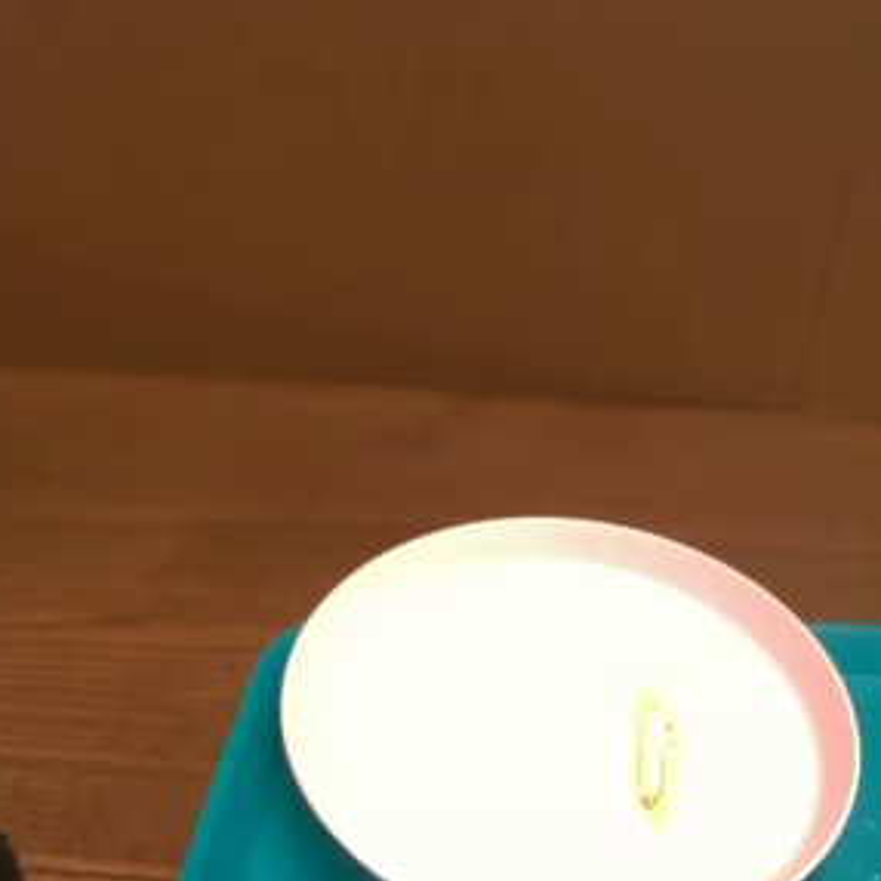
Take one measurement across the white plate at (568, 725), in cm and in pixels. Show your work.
Real size ≈ 18.2 cm
Opposite edges: (284, 736), (857, 736)
Size in pixels = 857 - 284 = 573 px
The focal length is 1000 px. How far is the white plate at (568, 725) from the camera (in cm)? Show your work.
Depth = focal length × real size / size in pixels = 1000 × 18.2 / 573 = 31.8 cm
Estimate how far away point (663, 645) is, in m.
0.372
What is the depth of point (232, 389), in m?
0.599
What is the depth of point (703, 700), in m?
0.353
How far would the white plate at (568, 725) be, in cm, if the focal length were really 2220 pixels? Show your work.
Depth = focal length × real size / size in pixels = 2220 × 18.2 / 573 = 70.5 cm
